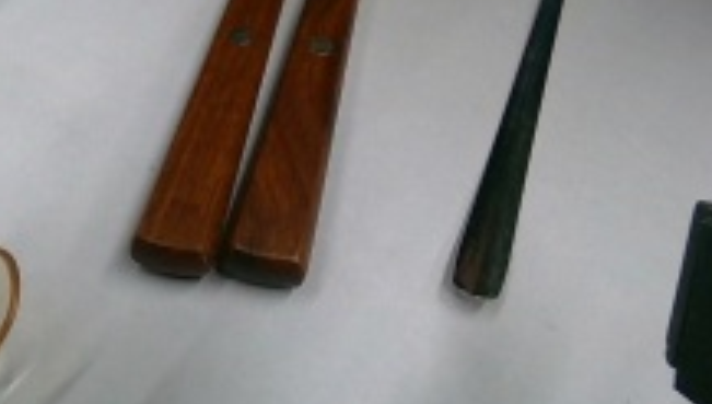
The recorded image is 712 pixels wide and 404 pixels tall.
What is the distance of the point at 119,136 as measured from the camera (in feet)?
0.50

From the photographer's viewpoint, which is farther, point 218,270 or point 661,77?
point 661,77

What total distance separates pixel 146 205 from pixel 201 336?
0.03 m

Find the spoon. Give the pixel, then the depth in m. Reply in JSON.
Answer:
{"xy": [546, 31], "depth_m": 0.197}

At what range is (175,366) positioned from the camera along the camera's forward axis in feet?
0.41

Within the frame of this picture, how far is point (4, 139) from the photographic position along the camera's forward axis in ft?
0.48

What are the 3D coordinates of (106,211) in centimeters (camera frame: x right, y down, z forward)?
(-5.2, 0.2, 14.2)

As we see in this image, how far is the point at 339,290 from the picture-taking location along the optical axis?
14.0cm

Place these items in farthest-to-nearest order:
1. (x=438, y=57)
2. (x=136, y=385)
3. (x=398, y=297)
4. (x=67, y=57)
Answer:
(x=438, y=57) → (x=67, y=57) → (x=398, y=297) → (x=136, y=385)

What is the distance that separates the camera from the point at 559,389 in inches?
5.39

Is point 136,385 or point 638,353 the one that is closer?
point 136,385

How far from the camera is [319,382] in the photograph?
5.06 inches

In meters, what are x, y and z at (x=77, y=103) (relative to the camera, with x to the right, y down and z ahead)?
(-0.065, -0.023, 0.157)

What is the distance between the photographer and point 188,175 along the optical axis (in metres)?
0.14

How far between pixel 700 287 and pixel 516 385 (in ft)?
0.18

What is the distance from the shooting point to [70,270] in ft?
0.43

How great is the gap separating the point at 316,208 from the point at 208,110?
0.03 meters

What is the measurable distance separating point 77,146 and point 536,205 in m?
0.10
